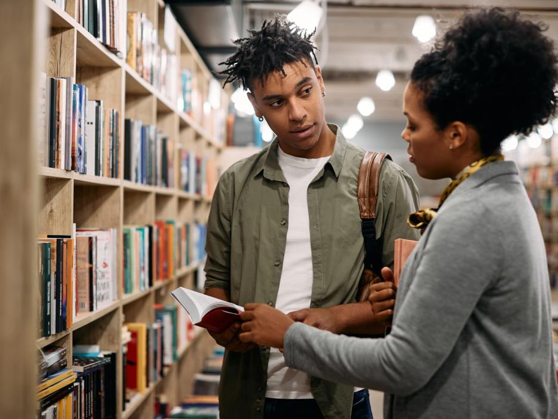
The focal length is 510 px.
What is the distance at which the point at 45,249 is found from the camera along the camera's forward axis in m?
1.39

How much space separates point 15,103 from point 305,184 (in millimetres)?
993

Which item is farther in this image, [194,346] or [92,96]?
[194,346]

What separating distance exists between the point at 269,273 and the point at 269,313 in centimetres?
32

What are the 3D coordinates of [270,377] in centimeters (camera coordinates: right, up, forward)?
(-2, -47, 141)

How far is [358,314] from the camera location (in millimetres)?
1338

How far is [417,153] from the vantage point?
1.04 metres

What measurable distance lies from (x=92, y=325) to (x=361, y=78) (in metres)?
6.13

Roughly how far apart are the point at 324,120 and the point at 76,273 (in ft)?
3.17

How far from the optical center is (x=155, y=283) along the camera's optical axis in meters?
2.64

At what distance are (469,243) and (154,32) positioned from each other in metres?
2.23

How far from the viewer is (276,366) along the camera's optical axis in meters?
1.40

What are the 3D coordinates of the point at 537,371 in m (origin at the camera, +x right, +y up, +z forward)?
(0.47, -0.29, 0.91)

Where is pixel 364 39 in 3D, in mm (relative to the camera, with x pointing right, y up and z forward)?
(1170, 2316, 6882)

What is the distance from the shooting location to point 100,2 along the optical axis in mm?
1796

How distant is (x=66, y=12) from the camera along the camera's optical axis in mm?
1570

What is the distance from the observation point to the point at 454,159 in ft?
3.26

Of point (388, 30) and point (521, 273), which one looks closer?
point (521, 273)

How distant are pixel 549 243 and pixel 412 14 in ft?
21.2

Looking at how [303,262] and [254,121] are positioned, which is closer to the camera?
[303,262]

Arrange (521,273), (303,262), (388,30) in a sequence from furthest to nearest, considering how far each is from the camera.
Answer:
(388,30) → (303,262) → (521,273)

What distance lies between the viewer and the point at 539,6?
5215 millimetres

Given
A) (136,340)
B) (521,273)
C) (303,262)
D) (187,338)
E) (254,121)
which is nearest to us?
(521,273)
